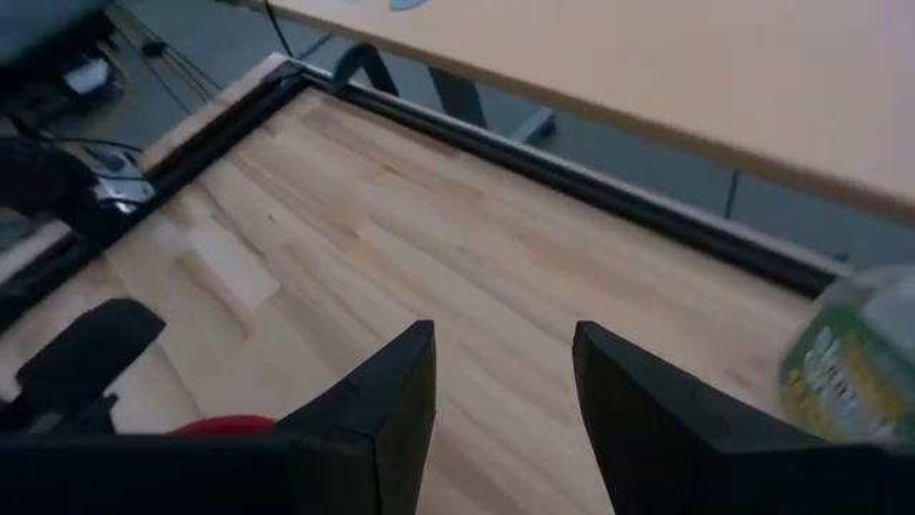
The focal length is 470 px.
| the spray bottle @ column 851, row 356 left or right of hand | Right |
| fingers to the spray bottle @ column 851, row 356 forward along the gripper's pointing direction | 0.096 m |
| Image vertical correction to aim the fingers at the spray bottle @ column 851, row 356 | Down |
